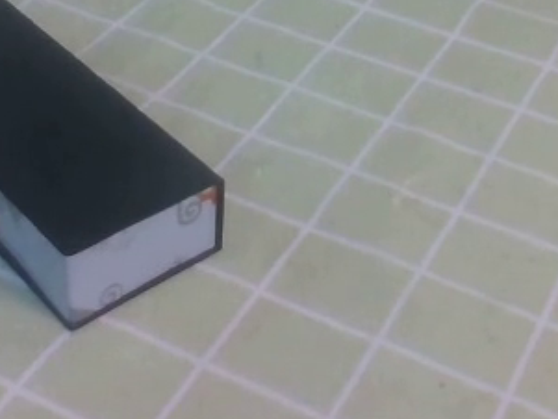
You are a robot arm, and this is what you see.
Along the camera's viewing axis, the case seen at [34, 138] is 41.0 cm out.
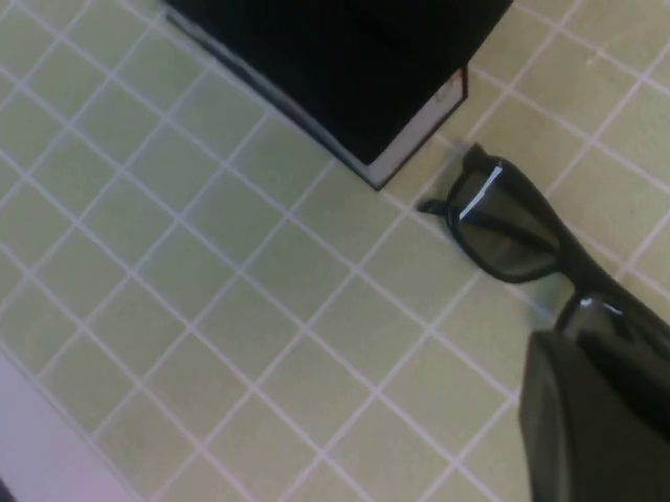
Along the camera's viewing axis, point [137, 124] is 37.1 cm out.
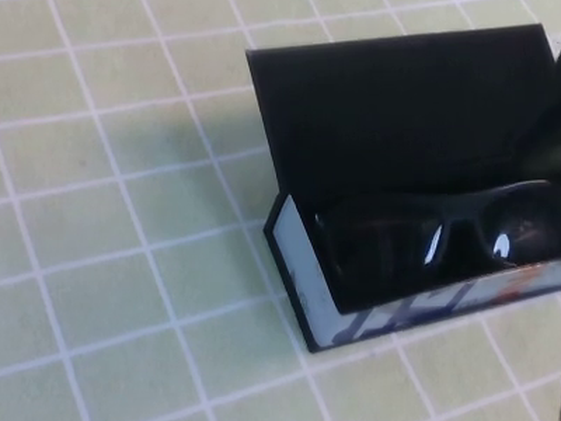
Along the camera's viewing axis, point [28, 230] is 37.7 cm out.
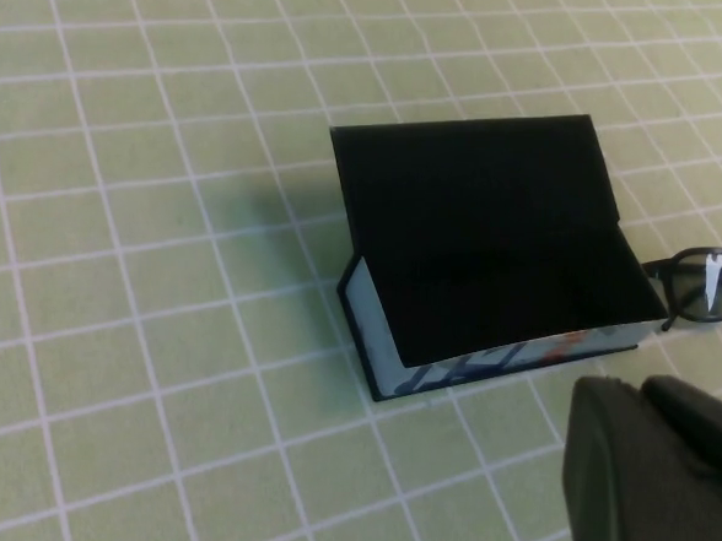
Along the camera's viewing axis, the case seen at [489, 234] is 38.2 cm out.
